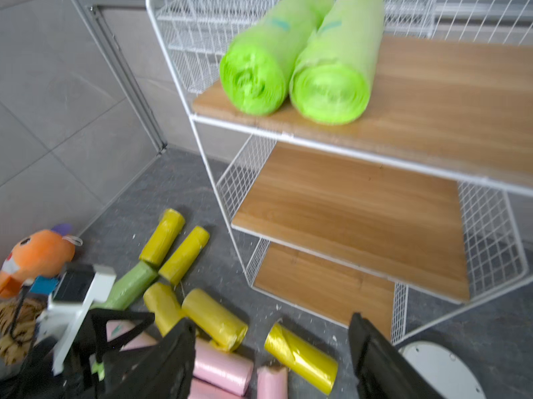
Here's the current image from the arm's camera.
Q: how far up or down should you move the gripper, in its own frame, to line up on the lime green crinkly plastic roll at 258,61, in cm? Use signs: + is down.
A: -9.8
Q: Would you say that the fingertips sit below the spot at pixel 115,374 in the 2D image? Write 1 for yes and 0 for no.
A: 0
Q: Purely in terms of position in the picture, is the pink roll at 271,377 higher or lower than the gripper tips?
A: lower
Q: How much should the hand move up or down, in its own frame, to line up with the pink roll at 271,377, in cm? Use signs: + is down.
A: 33.3
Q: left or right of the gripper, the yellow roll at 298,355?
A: right
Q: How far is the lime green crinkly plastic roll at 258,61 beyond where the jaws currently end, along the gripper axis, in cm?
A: 10.6
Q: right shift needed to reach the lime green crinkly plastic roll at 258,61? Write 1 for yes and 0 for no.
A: 0
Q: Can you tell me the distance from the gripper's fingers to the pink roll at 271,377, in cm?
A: 36.6
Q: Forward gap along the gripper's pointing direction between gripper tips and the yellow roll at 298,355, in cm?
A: 17.5
